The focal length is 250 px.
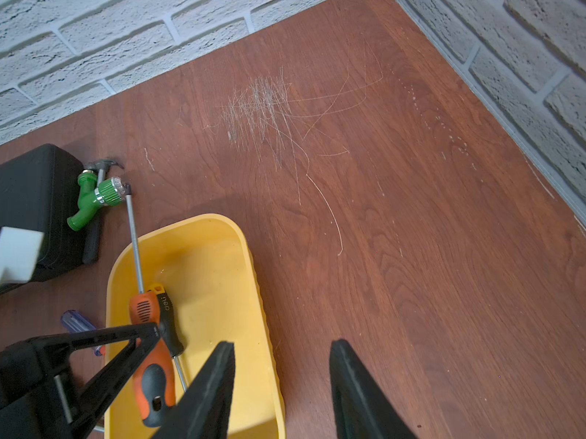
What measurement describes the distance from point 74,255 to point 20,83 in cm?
33.4

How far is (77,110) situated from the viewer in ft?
1.62

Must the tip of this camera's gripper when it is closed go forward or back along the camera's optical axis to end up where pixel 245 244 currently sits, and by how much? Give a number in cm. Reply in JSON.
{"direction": "forward", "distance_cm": 16.6}

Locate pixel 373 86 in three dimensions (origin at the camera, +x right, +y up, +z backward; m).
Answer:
(0.127, 0.199, -0.398)

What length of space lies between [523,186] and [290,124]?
0.32m

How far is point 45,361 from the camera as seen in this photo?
15.1 cm

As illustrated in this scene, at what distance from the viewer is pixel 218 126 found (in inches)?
16.36

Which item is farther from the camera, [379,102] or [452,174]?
[379,102]

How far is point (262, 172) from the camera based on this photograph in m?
0.37

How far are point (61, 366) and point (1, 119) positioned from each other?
57.4 cm

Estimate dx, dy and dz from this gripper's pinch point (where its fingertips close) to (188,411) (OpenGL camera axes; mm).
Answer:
(-22, 6, 37)

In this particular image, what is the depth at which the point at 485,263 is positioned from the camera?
0.29 m

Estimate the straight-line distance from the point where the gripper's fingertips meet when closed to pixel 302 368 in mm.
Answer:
209

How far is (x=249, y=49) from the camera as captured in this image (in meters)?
0.47

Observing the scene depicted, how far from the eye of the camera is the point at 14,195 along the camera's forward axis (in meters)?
0.35

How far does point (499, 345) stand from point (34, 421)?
38.4 cm

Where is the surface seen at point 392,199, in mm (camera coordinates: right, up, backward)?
(131, 25, -331)

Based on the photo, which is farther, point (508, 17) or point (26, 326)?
point (26, 326)

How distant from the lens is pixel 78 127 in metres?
0.47

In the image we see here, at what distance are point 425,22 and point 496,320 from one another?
0.44 metres

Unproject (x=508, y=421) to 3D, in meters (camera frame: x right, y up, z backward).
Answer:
(0.204, -0.178, -0.245)

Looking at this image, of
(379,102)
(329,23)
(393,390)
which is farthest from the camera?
(329,23)

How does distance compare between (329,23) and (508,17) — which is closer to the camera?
(508,17)

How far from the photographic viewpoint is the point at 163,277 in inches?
12.91

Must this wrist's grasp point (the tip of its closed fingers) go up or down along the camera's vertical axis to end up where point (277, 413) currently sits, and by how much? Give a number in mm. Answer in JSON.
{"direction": "down", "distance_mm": 102}

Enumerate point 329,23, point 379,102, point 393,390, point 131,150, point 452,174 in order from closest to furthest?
point 393,390 → point 452,174 → point 379,102 → point 131,150 → point 329,23

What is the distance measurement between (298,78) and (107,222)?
38.7 centimetres
